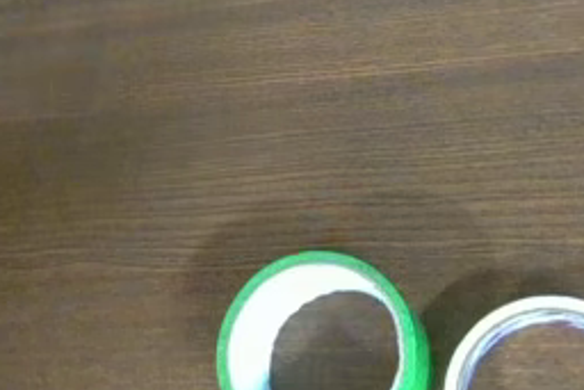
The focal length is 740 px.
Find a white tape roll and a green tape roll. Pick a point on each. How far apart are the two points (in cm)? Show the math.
White tape roll: pixel (530, 311), depth ≈ 32.5 cm
Green tape roll: pixel (311, 274), depth ≈ 34.7 cm
Gap in the image plane ≈ 9.7 cm
Depth gap = 34.7 - 32.5 = 2.2 cm
Distance = sqrt(gap in the image plane^2 + depth gap^2) = sqrt(9.7^2 + 2.2^2) = 9.9 cm
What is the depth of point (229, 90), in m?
0.442
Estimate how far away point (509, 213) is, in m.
0.364
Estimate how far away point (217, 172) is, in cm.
42.7
